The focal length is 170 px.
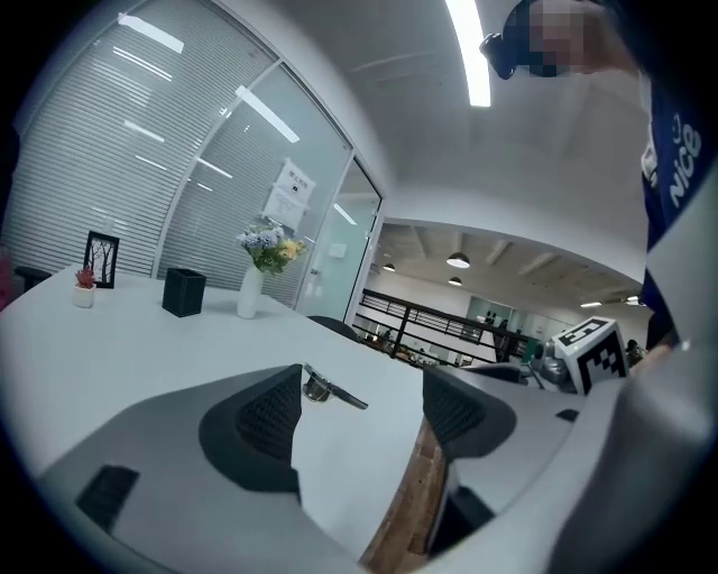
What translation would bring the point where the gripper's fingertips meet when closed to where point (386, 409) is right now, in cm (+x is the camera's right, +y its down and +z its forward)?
(4.1, 18.9, 18.1)

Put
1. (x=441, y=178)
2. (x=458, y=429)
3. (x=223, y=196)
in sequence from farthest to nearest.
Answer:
1. (x=441, y=178)
2. (x=223, y=196)
3. (x=458, y=429)

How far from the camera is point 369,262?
2372 millimetres

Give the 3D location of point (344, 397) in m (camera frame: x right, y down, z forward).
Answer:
(-0.032, 0.210, 0.290)

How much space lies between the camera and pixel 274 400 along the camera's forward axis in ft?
0.200

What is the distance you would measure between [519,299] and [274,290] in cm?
488.4

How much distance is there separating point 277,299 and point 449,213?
2.232 m

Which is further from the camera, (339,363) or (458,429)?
(339,363)

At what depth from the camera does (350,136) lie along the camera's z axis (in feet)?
4.565

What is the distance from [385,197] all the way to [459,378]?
2.625 meters

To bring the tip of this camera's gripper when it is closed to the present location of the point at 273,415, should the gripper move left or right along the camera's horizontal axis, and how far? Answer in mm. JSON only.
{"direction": "left", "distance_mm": 47}

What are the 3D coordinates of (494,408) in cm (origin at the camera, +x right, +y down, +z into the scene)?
(4.3, 3.9, 3.9)

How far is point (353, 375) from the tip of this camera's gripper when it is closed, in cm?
33.5

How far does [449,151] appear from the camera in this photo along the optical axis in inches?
79.64

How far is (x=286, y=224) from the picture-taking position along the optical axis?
117.5 centimetres

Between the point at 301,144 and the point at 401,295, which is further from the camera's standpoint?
the point at 401,295

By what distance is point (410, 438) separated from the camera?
220mm

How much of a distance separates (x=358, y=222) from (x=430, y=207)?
1.021 m

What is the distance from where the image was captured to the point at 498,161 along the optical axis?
65.76 inches

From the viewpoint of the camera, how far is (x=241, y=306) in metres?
0.505

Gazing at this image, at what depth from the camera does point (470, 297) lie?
12.284 ft

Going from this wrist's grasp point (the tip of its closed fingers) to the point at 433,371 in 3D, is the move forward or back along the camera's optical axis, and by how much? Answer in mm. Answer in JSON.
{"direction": "back", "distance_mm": 29}

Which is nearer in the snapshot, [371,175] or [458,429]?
[458,429]

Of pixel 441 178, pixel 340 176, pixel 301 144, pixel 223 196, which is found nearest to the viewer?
pixel 223 196

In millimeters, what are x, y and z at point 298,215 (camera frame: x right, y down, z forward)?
(-497, -573, 1244)

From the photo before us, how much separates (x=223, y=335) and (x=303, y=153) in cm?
138.9

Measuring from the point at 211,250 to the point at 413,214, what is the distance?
2.284 meters
